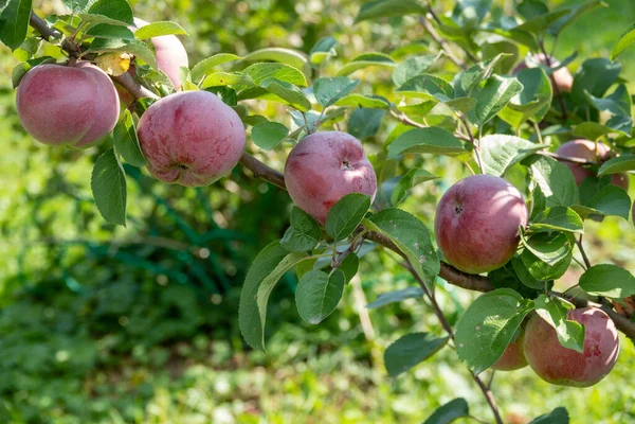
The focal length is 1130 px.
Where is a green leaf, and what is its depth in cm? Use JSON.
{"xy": [490, 327], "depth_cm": 79.3}
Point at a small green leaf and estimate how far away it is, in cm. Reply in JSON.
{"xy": [109, 188], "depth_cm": 79.8}
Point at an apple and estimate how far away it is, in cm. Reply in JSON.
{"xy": [191, 138], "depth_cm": 75.5}
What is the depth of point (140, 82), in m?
0.813
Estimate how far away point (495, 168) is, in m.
0.853
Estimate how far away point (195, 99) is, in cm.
75.9
